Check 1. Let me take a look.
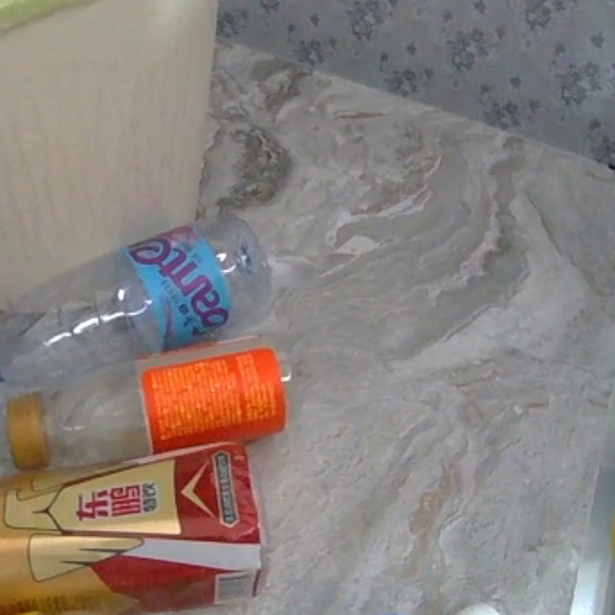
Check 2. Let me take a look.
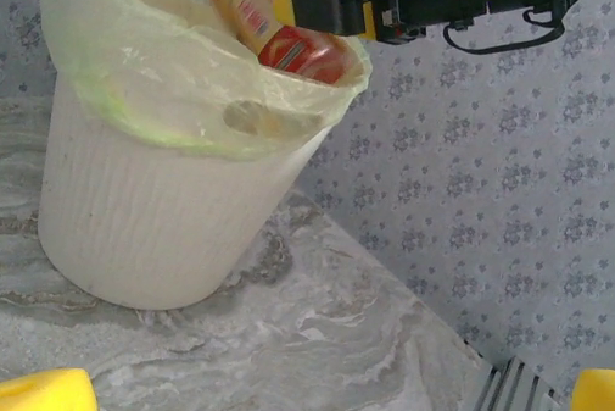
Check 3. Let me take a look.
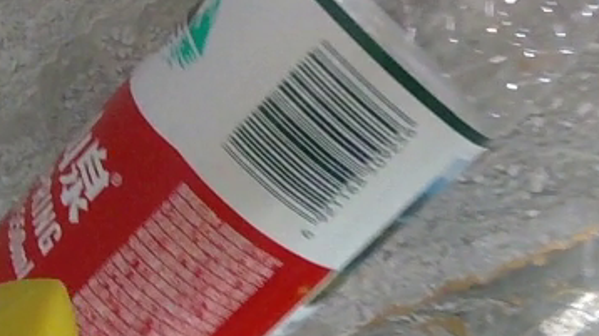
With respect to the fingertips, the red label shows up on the left side of the frame.
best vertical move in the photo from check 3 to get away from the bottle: down
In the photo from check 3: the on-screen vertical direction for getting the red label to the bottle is up
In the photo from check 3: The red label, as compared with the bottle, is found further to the left in the image.
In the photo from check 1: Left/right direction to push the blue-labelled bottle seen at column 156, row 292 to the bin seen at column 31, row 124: left.
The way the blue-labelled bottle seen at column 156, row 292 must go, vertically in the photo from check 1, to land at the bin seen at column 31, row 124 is up.
